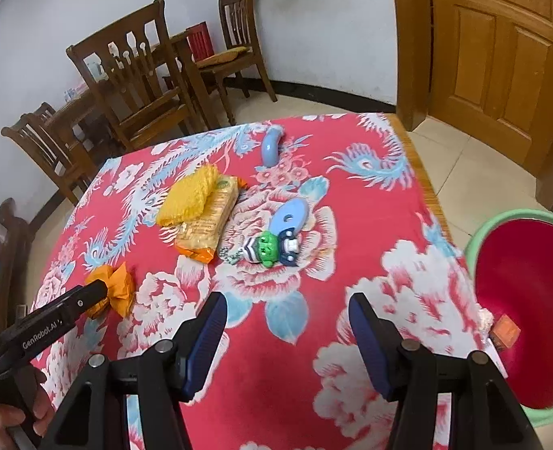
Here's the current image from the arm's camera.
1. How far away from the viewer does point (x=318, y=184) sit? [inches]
9.7 in, roughly.
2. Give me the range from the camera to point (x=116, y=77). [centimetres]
It's about 70.3 cm away.
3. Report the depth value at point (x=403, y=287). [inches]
I'd say 6.3 in.
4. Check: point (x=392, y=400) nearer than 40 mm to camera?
No.
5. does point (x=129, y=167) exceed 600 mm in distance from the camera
No.
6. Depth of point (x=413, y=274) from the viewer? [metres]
About 0.164 m.
